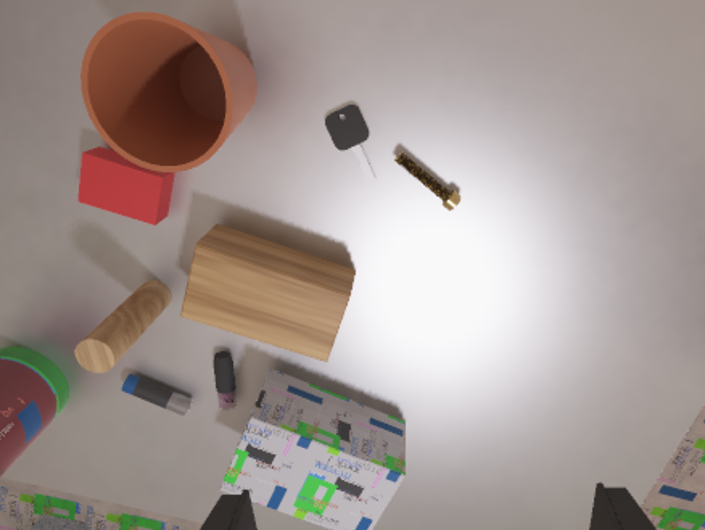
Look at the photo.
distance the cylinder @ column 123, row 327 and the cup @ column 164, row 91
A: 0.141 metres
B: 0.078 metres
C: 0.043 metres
A: 0.141 metres
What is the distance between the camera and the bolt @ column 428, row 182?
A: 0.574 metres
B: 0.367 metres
B: 0.367 metres
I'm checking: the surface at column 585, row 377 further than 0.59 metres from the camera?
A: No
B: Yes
A: No
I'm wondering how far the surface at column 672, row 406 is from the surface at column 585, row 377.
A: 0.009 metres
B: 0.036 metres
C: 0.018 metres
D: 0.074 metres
D: 0.074 metres
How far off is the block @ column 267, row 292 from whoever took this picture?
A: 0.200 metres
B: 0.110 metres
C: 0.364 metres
C: 0.364 metres
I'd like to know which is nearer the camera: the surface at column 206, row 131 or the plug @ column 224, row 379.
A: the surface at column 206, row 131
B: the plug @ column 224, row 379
A: the surface at column 206, row 131
